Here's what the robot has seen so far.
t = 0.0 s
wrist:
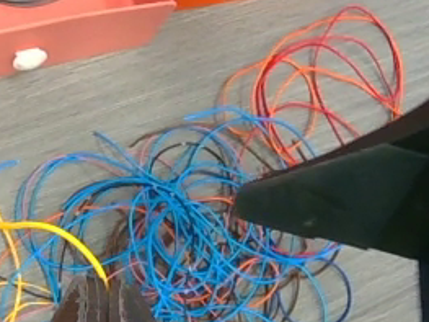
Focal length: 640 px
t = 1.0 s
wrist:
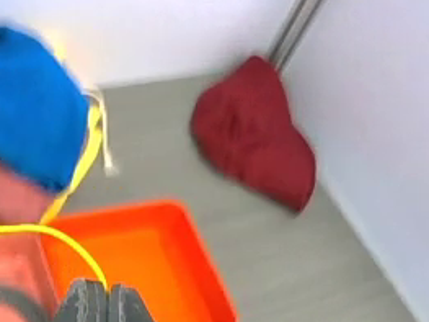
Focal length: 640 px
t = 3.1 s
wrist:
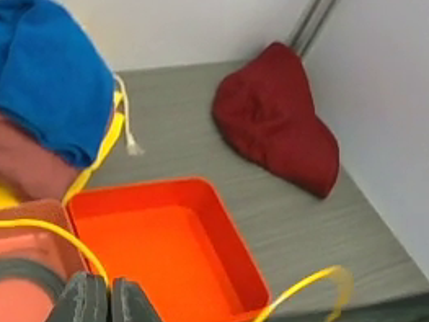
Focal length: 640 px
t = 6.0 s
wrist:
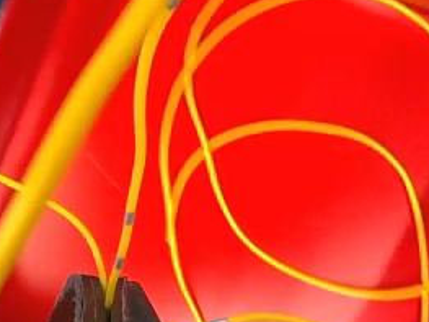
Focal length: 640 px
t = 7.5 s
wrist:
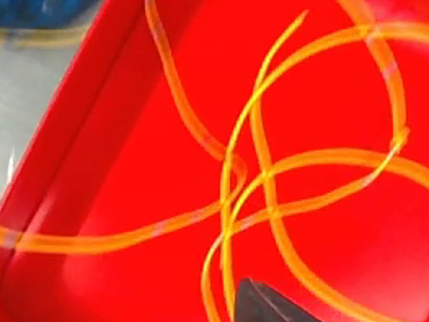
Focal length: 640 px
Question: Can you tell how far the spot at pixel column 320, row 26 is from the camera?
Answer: About 10 inches.

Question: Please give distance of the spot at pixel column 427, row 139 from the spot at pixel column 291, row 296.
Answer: About 3 inches.

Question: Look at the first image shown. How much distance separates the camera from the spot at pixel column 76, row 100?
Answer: About 17 inches.

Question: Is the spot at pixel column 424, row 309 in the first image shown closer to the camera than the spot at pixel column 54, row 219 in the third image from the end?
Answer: Yes.

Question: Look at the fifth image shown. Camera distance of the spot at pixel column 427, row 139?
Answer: About 10 inches.

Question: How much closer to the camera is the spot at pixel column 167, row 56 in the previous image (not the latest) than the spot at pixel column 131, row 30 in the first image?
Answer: 6 inches.

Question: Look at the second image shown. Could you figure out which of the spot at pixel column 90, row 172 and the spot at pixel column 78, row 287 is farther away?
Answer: The spot at pixel column 90, row 172.

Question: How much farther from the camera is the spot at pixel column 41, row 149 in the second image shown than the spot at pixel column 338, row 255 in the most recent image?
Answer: 17 inches.

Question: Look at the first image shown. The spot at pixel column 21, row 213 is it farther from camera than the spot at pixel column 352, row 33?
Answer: No.

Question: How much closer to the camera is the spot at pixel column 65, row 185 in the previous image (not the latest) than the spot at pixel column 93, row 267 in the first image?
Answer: 6 inches.

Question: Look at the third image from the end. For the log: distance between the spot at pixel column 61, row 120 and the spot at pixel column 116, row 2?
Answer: About 9 inches.

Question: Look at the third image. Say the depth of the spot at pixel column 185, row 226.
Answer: About 31 inches.

